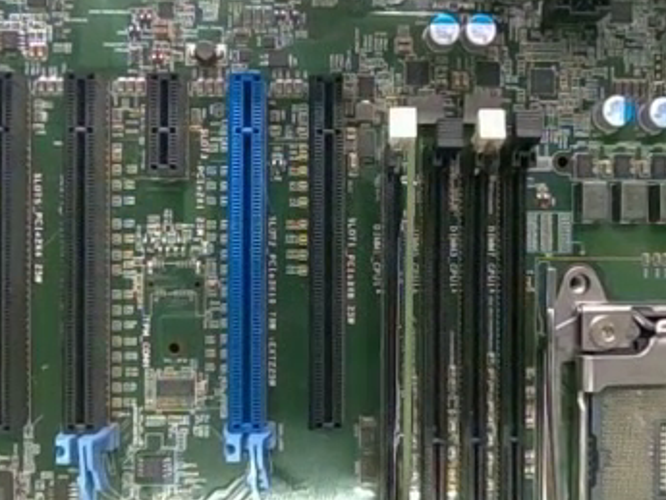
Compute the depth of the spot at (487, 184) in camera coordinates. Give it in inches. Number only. 7.9
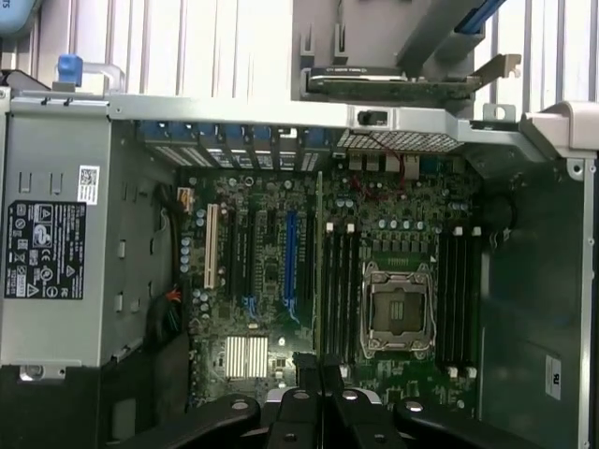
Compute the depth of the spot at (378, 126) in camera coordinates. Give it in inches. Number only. 9.7
